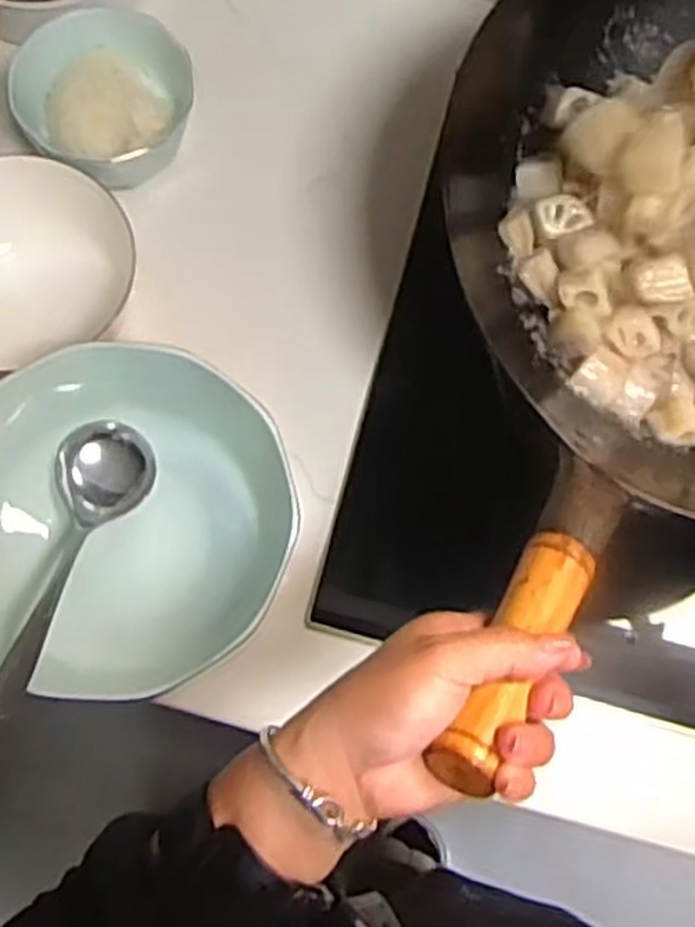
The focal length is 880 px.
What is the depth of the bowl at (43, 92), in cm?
64.0
